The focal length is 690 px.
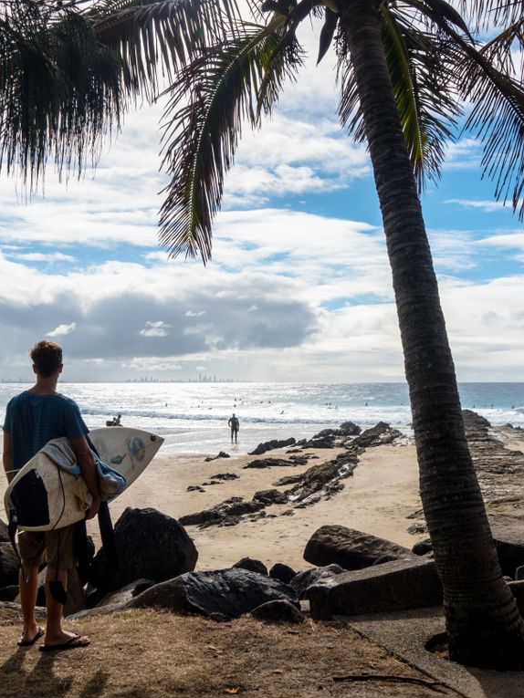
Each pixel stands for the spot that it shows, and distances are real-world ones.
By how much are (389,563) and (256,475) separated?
15733mm

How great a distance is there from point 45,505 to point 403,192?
9.72ft

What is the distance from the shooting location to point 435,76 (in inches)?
295

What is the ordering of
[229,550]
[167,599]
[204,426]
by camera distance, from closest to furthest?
[167,599], [229,550], [204,426]

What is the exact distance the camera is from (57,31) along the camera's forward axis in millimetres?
3683

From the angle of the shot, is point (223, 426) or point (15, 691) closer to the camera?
point (15, 691)

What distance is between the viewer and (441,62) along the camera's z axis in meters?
7.24

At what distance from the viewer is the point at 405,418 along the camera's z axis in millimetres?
53188

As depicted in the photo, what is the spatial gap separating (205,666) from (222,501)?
12.7 m

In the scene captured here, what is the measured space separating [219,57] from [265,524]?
29.1ft

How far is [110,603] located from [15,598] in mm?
1480

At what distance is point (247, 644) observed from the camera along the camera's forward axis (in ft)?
14.4

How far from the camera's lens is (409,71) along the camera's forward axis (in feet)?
23.8

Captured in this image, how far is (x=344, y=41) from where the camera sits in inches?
258

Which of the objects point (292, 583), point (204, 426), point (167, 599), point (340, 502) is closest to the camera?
point (167, 599)

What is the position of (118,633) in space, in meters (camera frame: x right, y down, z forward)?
(-0.95, 1.87, 4.63)

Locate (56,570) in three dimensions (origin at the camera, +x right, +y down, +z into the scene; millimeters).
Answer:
(-1291, 1390, 4399)

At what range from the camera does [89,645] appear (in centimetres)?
438

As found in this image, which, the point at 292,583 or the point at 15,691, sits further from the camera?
the point at 292,583

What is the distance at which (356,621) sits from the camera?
15.8 ft

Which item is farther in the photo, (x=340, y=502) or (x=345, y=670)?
(x=340, y=502)

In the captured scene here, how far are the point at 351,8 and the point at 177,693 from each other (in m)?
4.53

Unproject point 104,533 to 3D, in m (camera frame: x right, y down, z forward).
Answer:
(-1.05, 1.23, 4.66)
